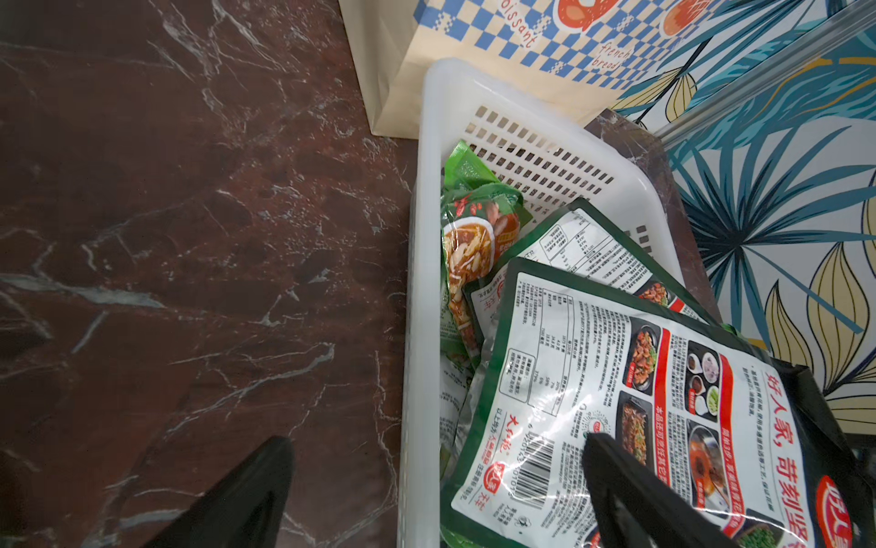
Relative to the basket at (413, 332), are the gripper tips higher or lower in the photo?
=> In the photo, the gripper tips appear lower than the basket at (413, 332).
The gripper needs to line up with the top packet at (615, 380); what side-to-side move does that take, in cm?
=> To line the gripper up with the top packet at (615, 380), it needs to move 11.1 cm right.
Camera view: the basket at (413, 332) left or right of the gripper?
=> Relative to my fingers, the basket at (413, 332) is on my left.
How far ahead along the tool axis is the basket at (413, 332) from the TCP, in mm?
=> The gripper's remaining advance to be level with the basket at (413, 332) is 54 mm.
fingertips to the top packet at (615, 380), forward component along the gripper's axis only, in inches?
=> The forward offset of the top packet at (615, 380) from the gripper's fingertips along the tool axis is 3.1 in.
